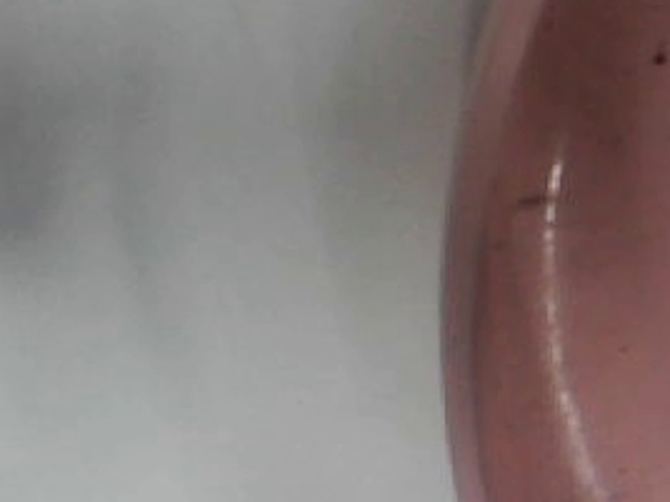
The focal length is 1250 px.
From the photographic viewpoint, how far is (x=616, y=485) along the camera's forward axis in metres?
0.171

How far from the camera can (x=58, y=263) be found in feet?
0.531

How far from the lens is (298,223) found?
16.3cm

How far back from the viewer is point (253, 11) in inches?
5.98

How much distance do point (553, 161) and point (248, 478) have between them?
0.203 ft

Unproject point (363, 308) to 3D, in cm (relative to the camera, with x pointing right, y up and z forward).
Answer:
(0.4, -0.8, 16.8)

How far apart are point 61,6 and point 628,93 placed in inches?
2.75

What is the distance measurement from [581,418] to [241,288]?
1.88 inches

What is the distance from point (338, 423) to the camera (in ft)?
0.572

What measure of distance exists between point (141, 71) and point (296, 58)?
1.9cm

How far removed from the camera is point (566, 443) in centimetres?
16.7

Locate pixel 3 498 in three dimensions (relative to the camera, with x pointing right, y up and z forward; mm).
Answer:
(-45, -33, 174)

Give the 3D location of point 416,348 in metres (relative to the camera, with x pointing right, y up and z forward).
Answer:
(0.011, -0.013, 0.171)

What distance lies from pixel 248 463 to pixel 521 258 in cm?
4.9

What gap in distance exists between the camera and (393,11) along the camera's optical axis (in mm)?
153

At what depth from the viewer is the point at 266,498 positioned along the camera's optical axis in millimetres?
178

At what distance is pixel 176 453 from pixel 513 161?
6.2 cm

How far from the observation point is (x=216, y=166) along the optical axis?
159 mm
